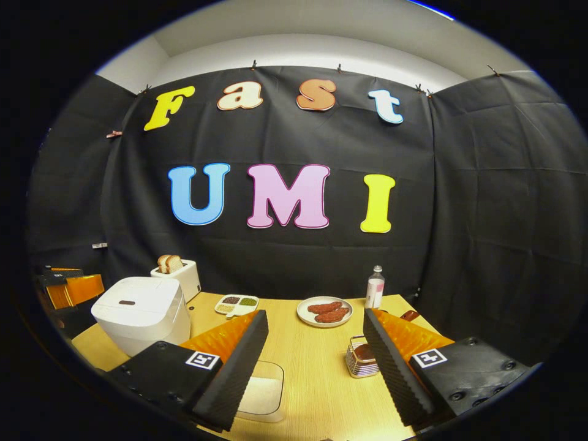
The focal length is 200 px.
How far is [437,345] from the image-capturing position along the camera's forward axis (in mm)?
63

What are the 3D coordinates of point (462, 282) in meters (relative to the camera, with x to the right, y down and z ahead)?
(0.816, 0.347, 0.654)

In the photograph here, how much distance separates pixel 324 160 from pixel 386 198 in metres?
0.370

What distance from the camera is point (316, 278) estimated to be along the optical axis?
0.875 m

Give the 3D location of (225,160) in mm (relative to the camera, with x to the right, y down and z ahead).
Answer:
(-317, -308, 816)

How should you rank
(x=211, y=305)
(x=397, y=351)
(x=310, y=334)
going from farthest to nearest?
(x=211, y=305)
(x=310, y=334)
(x=397, y=351)

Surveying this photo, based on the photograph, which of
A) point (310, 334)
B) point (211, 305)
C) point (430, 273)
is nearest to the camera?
point (310, 334)

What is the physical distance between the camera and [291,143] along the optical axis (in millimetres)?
835

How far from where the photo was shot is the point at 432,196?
910mm

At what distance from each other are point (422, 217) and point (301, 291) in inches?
30.91

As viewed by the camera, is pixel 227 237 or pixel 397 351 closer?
pixel 397 351

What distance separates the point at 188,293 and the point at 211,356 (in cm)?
76.4

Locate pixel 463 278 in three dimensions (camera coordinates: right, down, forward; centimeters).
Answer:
(81.9, 32.1, 65.4)

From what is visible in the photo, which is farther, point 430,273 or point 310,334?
point 430,273

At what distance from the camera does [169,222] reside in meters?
0.817

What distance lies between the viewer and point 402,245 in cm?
90.5

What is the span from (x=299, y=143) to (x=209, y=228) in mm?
594

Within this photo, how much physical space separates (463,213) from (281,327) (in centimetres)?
101.1

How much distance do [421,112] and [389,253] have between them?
3.564ft

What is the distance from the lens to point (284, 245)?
2.817 ft

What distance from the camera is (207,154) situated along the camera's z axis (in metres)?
0.806

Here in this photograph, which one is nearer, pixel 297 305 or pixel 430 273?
pixel 297 305

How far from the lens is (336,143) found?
2.815 ft
